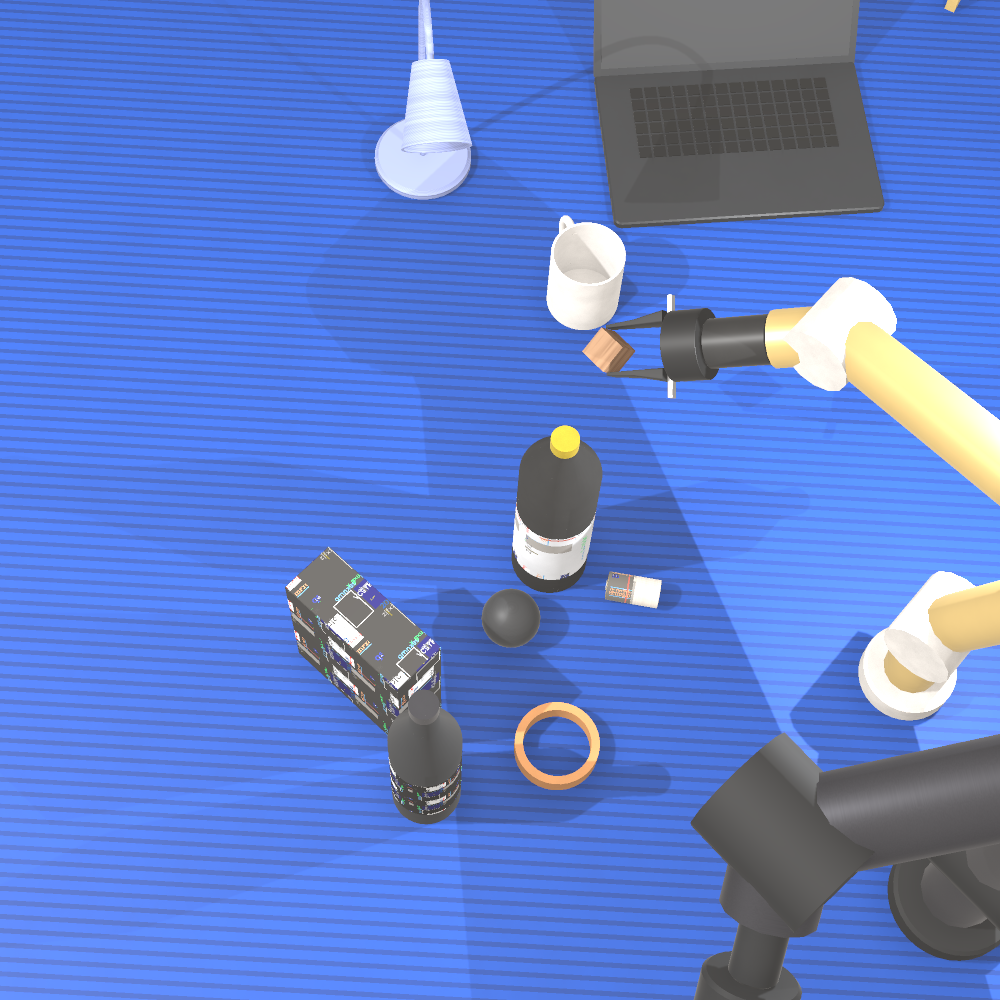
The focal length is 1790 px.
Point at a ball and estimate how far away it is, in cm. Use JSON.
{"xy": [511, 618], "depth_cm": 199.3}
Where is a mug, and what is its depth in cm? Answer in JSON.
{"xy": [585, 264], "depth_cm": 224.9}
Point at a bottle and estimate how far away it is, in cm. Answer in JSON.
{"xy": [555, 511], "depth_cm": 187.0}
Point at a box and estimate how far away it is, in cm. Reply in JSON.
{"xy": [361, 639], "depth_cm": 183.2}
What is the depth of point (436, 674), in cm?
189.2
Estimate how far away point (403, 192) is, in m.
2.29
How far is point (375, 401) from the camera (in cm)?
217.5
